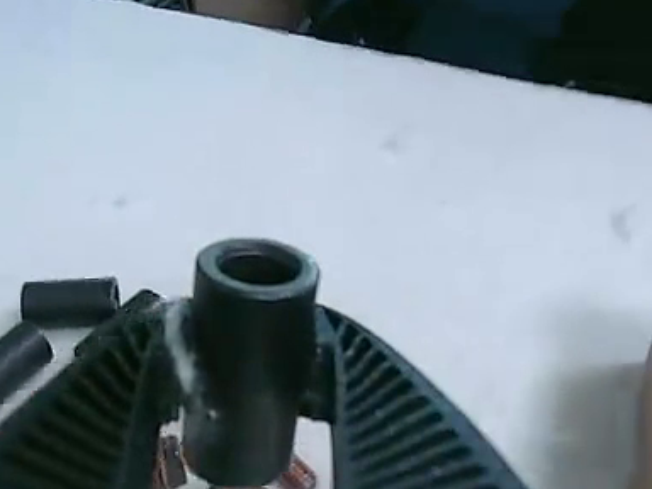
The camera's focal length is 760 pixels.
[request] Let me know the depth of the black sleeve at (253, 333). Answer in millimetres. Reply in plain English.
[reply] The camera is 117 mm from the black sleeve at (253, 333).
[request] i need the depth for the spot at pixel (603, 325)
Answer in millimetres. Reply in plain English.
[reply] Estimated at 307 mm.
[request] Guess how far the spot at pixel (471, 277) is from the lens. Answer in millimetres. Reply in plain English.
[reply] The depth is 319 mm.
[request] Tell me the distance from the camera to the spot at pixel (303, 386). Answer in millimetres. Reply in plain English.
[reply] Depth: 127 mm.
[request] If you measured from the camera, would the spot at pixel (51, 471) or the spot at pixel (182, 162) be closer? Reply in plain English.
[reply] Closer: the spot at pixel (51, 471)
